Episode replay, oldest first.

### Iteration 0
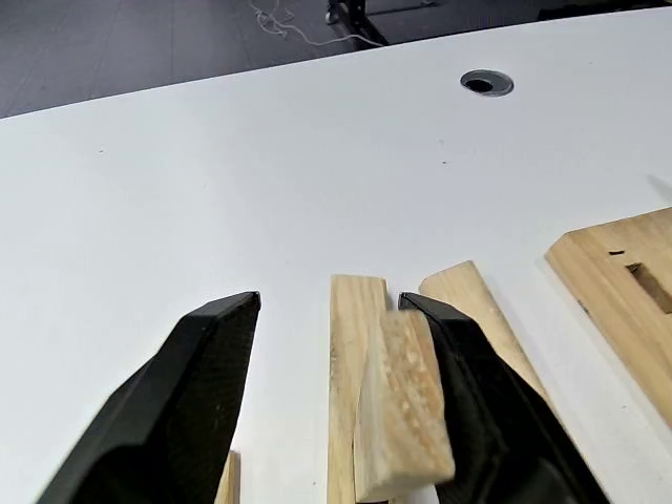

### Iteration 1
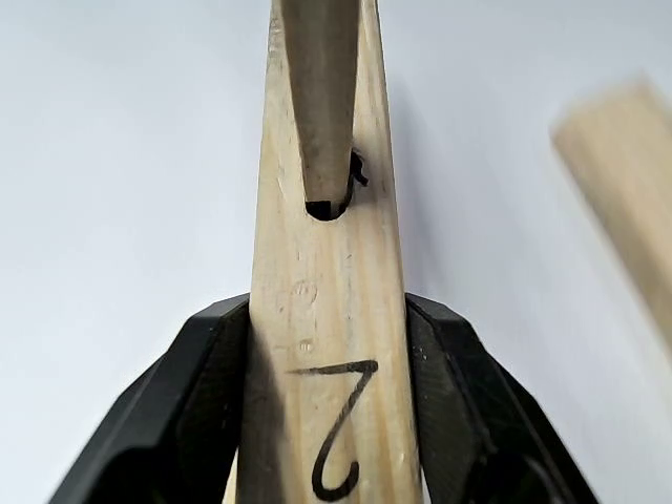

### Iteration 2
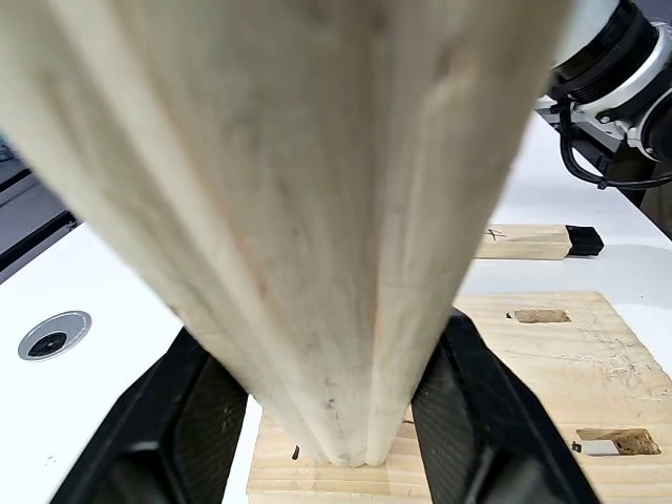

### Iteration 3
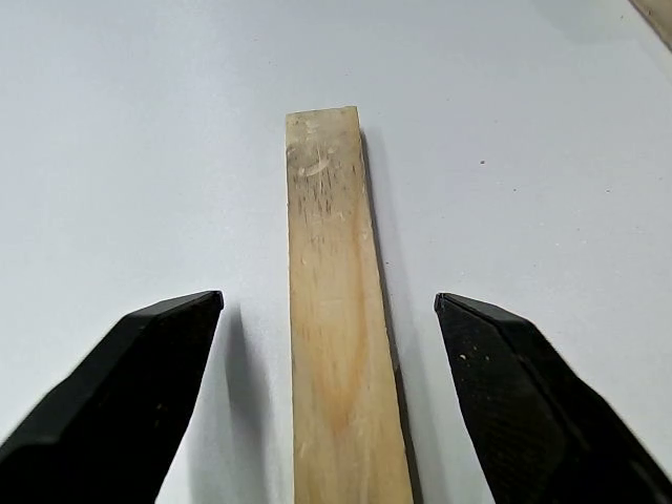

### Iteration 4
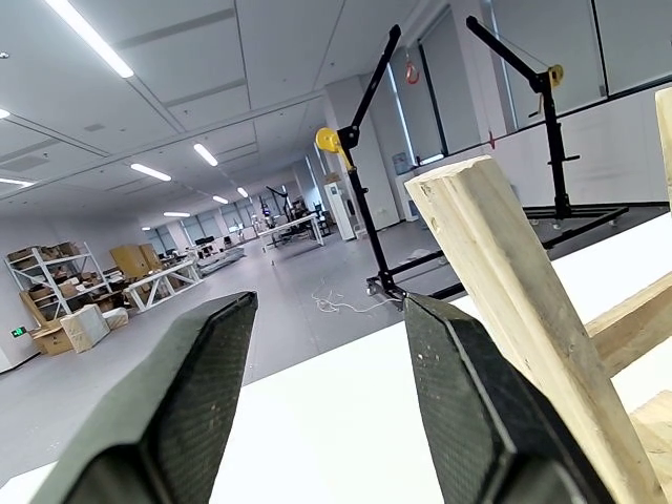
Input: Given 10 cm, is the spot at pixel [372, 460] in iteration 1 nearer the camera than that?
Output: Yes.
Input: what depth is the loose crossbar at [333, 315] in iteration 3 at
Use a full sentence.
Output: The photo places the loose crossbar at [333, 315] in iteration 3 at a depth of 8.7 cm.
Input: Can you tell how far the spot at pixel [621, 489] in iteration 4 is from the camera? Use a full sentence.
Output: The z-distance from the camera to the spot at pixel [621, 489] in iteration 4 is 13.0 cm.
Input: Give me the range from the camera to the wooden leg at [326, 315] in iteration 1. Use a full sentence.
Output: As far as I can tell, the wooden leg at [326, 315] in iteration 1 is 8.1 cm from the camera.
